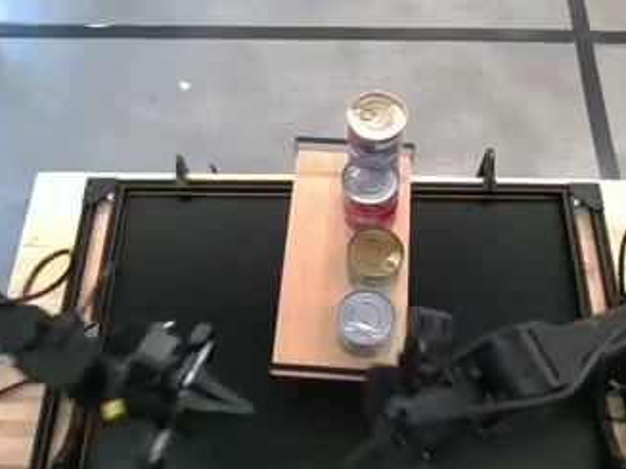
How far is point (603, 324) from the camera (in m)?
0.574
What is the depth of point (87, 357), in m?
0.587
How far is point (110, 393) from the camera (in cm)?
63.6
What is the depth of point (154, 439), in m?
0.582
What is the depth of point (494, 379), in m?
0.528
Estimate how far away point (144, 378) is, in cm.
60.4
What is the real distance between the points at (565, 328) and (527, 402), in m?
0.087
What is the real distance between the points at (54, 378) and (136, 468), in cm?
11.5
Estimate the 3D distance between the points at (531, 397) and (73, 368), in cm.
41.5
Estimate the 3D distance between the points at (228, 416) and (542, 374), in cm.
32.0
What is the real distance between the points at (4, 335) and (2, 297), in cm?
4.6
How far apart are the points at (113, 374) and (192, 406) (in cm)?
9.3
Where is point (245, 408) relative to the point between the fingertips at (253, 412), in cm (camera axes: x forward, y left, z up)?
-0.5, 0.7, 0.5
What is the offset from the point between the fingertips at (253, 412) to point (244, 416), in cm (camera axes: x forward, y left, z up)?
-0.3, 1.0, -0.3
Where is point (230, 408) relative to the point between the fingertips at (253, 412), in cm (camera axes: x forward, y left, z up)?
-0.9, 2.3, 0.6
